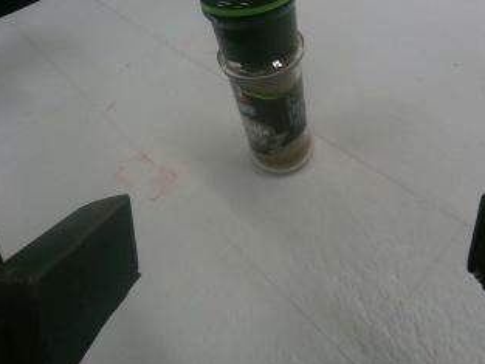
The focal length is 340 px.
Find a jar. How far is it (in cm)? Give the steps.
Pixel: (264, 85)
Opposite edges: (233, 90), (301, 69)
Size in pixels = √((301 - 233)² + (90 - 69)²) = 71 px
Physical size ≈ 3.4 cm
Depth = focal length · physical size / size in pixels = 340 · 3.4 / 71 = 16.3 cm
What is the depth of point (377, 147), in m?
0.214
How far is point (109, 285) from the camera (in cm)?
7.5
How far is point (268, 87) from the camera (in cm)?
15.7
